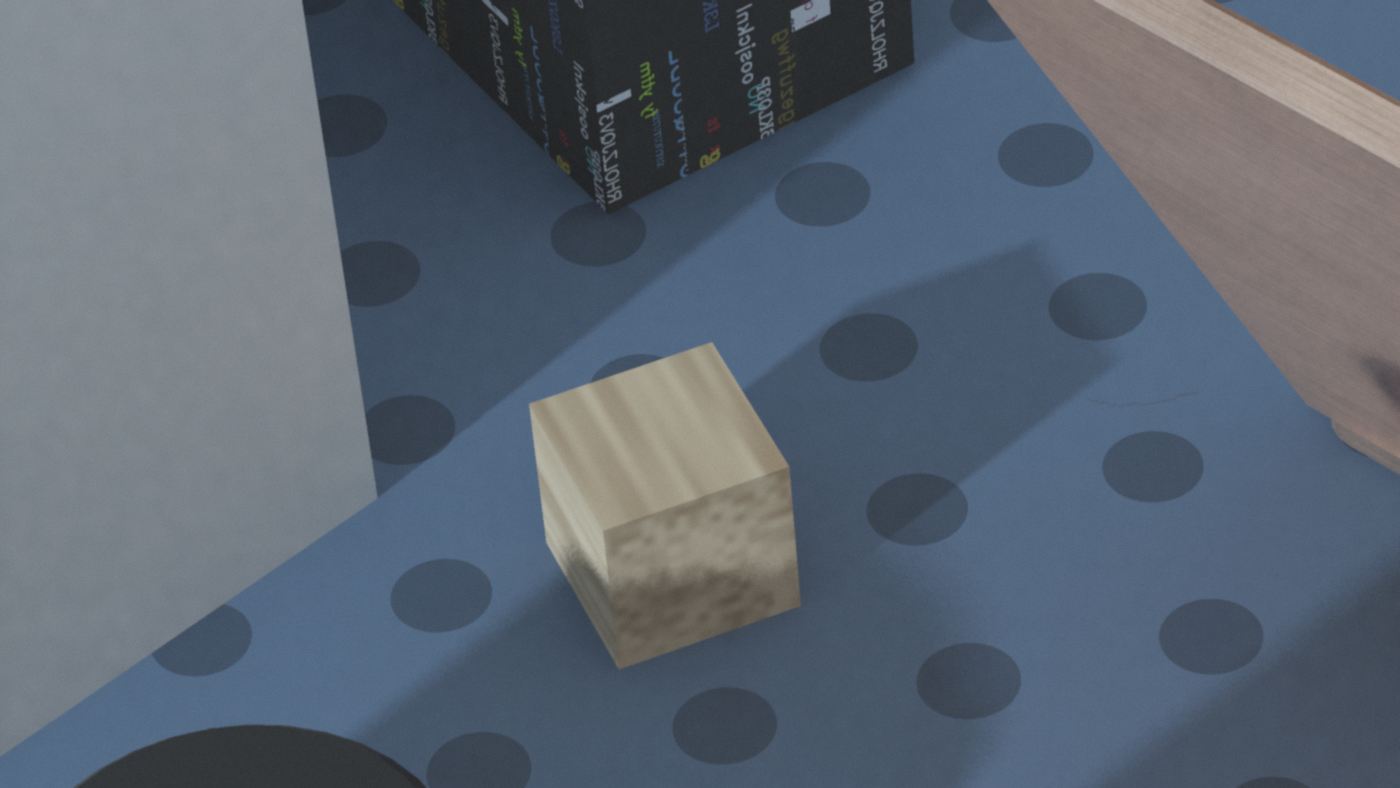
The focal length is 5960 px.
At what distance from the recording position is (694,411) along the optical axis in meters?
0.97

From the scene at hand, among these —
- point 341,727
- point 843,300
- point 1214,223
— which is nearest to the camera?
point 1214,223

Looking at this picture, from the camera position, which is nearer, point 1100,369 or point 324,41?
point 1100,369

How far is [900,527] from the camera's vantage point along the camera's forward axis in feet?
3.26

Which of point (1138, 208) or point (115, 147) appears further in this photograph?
point (1138, 208)

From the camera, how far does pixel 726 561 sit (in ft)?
3.17

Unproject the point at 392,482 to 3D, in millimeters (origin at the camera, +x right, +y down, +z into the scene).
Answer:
(-52, 15, 1008)

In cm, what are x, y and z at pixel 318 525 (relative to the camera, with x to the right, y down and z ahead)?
(-6.4, 2.2, 99.8)

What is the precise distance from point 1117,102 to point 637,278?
18.4 centimetres

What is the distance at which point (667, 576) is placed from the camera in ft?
3.16

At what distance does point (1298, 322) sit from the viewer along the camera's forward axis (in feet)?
3.07

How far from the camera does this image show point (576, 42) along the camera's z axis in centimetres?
102.9

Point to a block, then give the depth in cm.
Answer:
[666,504], 95.4 cm

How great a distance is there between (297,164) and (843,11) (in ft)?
0.47

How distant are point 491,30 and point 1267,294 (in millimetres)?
188

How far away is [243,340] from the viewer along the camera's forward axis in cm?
96.0

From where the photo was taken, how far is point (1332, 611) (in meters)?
0.97

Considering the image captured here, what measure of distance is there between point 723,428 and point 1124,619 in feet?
0.24
